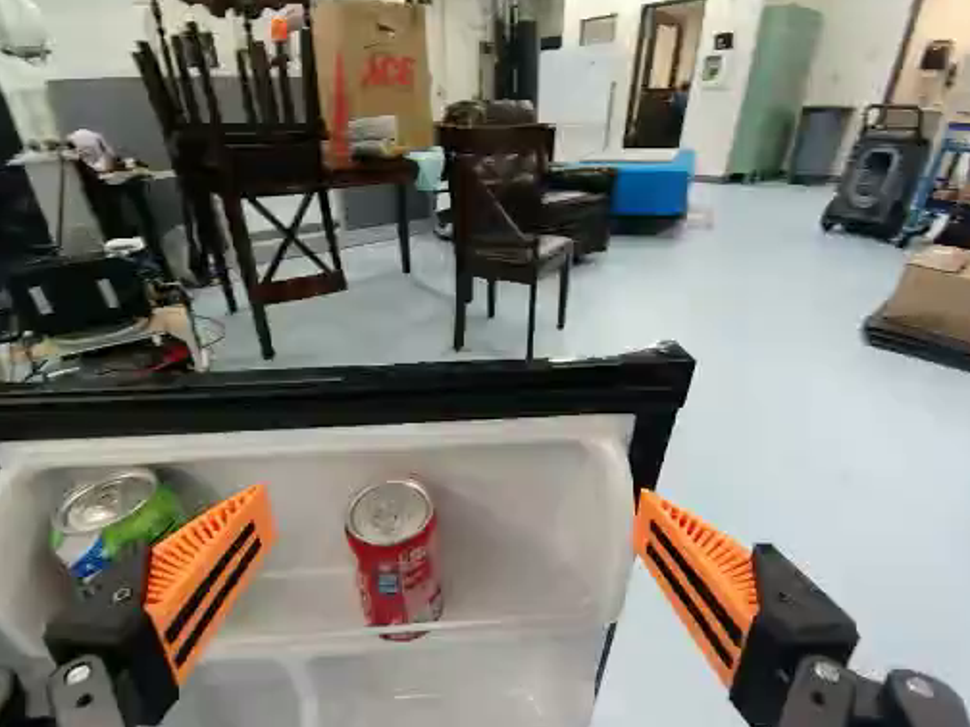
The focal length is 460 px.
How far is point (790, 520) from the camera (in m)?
1.220
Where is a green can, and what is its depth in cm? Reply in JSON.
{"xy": [116, 522], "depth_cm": 25.2}
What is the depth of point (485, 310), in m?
2.529
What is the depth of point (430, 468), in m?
0.306
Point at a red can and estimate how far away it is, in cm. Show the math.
Pixel: (397, 560)
Edge pixels: (385, 481), (402, 624)
Size in pixels = √((402 − 385)² + (624 − 481)²) = 144 px
Real size ≈ 9.1 cm
Depth = focal length × real size / size in pixels = 460 × 9.1 / 144 = 29.1 cm
